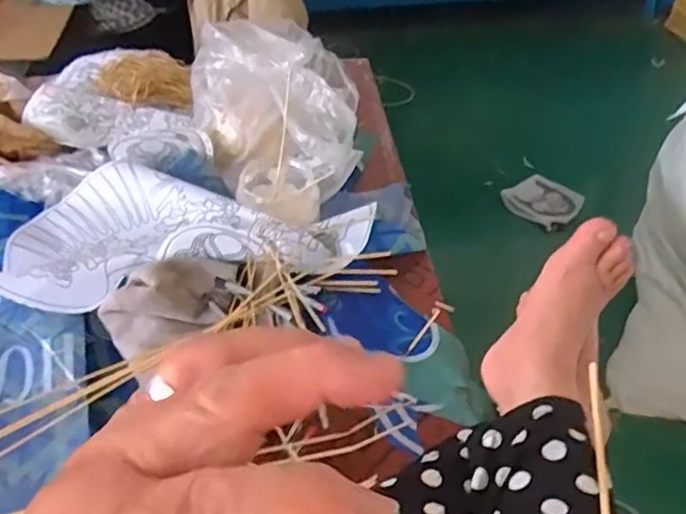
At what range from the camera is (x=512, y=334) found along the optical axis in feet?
1.963

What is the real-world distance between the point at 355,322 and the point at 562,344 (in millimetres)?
248

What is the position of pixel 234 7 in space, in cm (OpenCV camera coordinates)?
(-25.6, -58.7, 146.8)

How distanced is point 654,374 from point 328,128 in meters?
0.972

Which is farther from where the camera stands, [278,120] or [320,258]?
[278,120]

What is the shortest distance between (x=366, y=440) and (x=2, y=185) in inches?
26.35

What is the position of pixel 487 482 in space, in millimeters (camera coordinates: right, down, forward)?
(114, 179, 502)

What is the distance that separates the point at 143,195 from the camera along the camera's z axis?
82.8 centimetres

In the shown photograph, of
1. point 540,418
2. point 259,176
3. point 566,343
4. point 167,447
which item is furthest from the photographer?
point 259,176

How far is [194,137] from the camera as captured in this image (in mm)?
909

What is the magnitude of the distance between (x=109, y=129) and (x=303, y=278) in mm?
486

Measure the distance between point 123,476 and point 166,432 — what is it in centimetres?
1.3

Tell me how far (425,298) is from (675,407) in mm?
870

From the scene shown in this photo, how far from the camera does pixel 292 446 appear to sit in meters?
0.598

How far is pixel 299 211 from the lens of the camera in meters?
0.808

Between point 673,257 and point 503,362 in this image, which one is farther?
point 673,257

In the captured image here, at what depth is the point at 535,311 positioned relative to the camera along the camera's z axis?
1.890ft

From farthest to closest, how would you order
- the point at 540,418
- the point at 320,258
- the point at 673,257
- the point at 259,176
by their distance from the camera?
the point at 673,257, the point at 259,176, the point at 320,258, the point at 540,418

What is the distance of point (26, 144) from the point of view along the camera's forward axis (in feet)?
3.010

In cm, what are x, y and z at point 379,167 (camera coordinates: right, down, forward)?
(5.5, -13.6, 95.9)

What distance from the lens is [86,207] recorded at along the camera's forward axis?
856mm

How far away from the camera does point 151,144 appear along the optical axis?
87.9 centimetres

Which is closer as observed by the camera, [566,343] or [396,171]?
[566,343]
